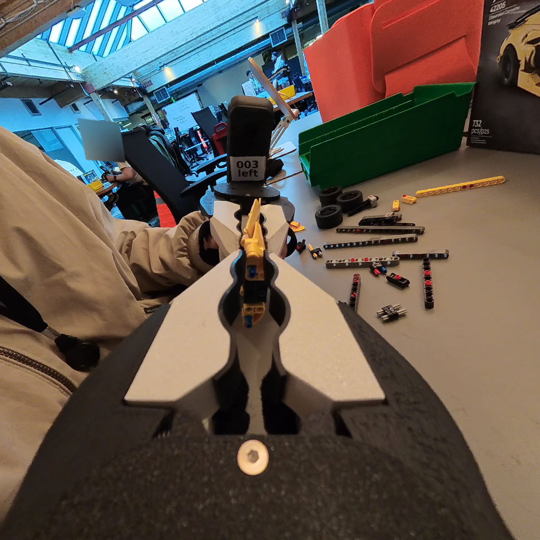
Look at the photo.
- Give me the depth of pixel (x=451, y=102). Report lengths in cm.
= 46.4
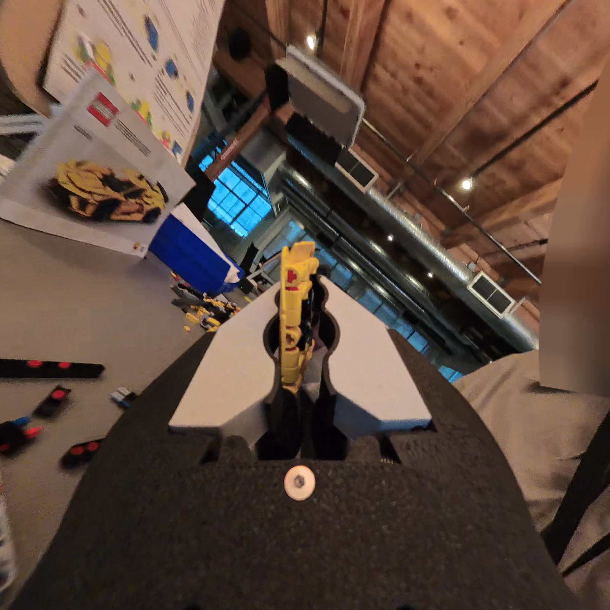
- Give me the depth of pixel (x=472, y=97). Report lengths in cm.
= 214.8
